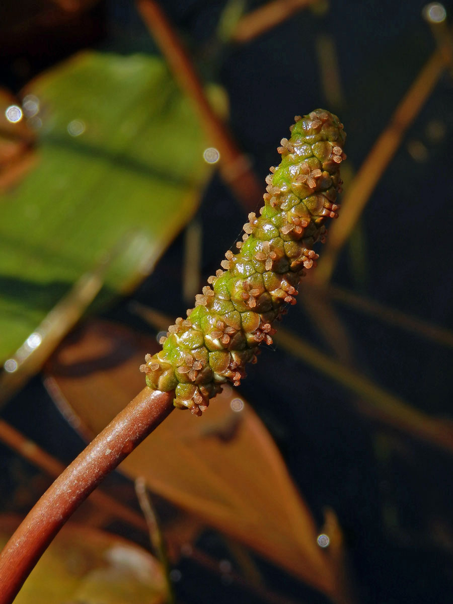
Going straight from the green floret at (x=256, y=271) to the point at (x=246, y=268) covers 0.1 cm.
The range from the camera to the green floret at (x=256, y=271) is 8.8 cm.
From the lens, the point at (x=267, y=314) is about 9.0 cm away.
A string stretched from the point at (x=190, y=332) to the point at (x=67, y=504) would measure 2.1 cm.
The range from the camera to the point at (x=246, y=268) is 8.9 cm.
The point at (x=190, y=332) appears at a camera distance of 9.0 cm.
